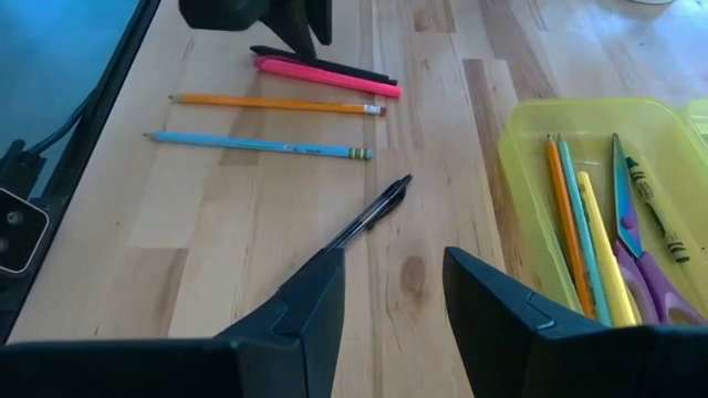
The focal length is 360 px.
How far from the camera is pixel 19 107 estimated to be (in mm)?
301

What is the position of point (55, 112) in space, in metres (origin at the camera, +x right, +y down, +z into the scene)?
(-0.258, -0.074, 0.300)

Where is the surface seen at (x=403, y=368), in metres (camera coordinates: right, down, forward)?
(0.025, 0.102, 0.215)

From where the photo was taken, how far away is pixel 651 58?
0.363 meters

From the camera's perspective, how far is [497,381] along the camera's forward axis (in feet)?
0.233

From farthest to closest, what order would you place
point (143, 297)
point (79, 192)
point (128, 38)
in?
point (128, 38) > point (79, 192) > point (143, 297)

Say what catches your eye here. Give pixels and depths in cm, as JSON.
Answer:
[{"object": "pink pen", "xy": [321, 75], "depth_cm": 32.4}, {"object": "loose dark pen", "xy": [371, 212], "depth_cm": 26.1}, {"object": "light blue pencil", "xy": [260, 144], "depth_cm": 28.9}, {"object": "green crayon", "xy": [653, 216], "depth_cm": 26.9}, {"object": "orange pencil", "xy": [277, 104], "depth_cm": 31.1}, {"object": "purple-handled scissors", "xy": [639, 280], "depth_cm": 23.2}]

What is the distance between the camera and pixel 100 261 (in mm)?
240

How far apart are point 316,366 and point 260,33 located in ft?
1.197

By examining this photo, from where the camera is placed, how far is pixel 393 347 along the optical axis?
220mm

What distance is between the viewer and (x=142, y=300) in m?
0.229

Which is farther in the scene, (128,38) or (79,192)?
(128,38)

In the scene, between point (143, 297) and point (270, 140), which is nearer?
point (143, 297)

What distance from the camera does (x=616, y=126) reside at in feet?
0.983

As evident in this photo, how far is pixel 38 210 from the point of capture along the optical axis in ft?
0.768

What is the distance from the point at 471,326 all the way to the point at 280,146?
237 mm

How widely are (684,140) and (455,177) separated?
17.4 cm

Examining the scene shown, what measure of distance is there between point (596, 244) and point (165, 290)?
290mm
